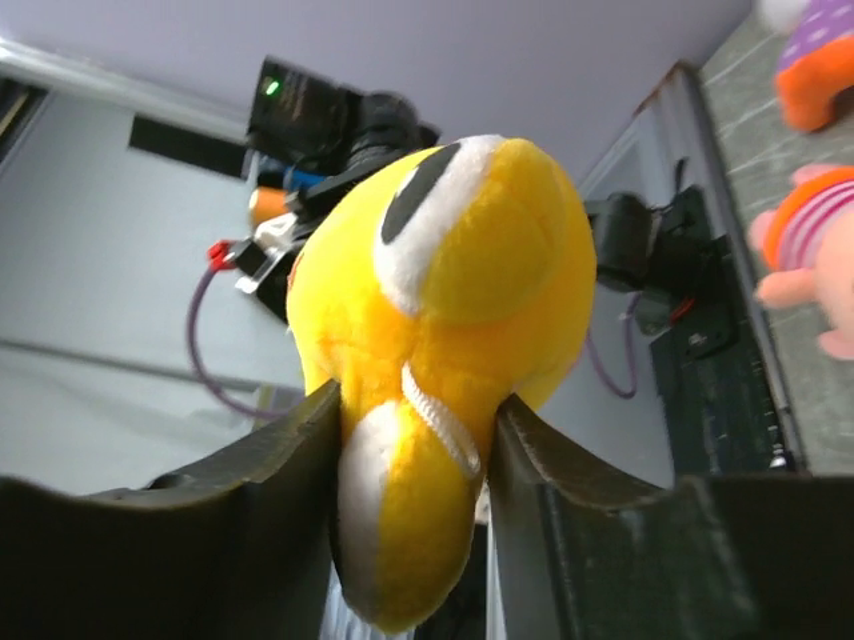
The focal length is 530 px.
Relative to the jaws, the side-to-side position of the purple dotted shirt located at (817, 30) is 29 cm right.
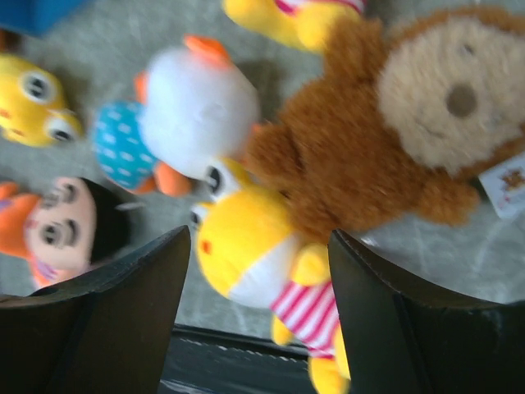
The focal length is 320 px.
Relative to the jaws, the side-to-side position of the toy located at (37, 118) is 30 cm left.
